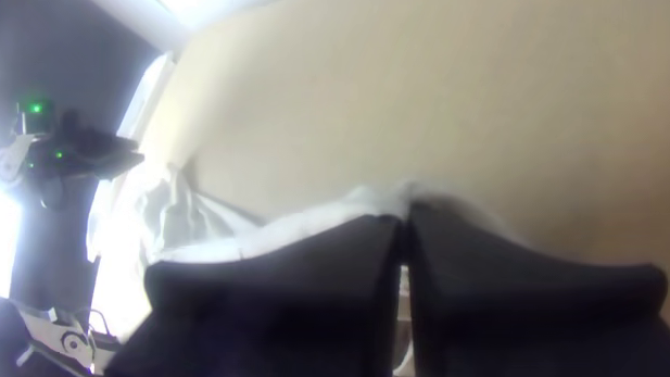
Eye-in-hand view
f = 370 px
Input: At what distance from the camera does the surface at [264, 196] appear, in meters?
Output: 0.385 meters
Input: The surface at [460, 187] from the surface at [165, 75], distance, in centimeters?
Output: 79.1 centimeters
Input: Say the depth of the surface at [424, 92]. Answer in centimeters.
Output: 29.0 centimeters
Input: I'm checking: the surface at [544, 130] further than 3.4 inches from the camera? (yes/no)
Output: yes
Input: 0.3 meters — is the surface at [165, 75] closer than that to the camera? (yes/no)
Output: no
